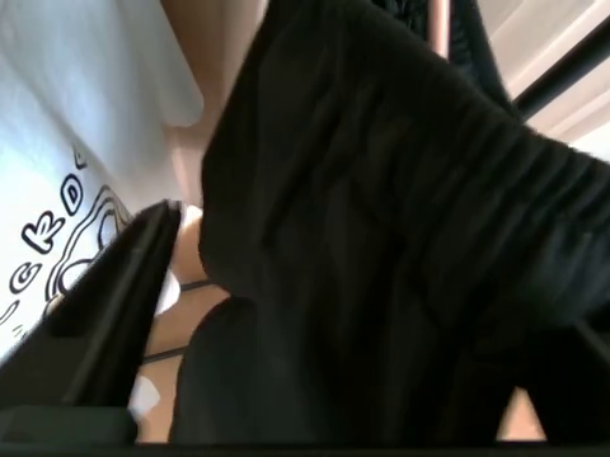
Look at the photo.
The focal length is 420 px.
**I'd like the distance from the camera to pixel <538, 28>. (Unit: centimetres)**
69.2 centimetres, roughly.

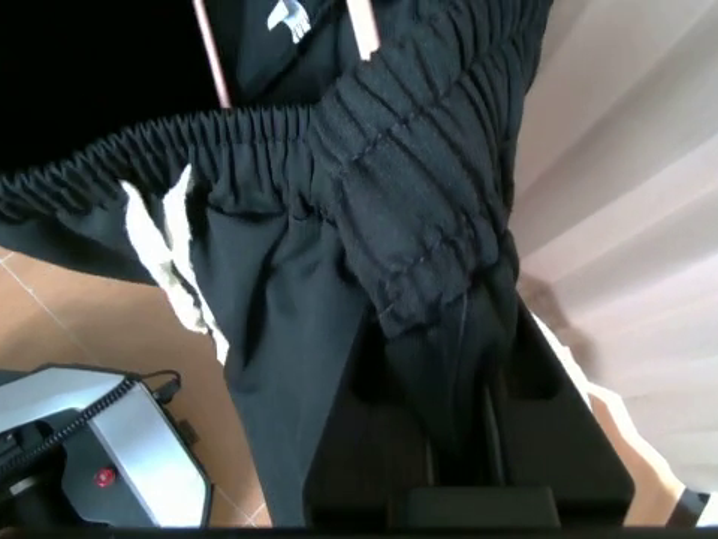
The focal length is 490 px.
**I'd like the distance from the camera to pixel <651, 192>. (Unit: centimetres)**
78.1 centimetres, roughly.

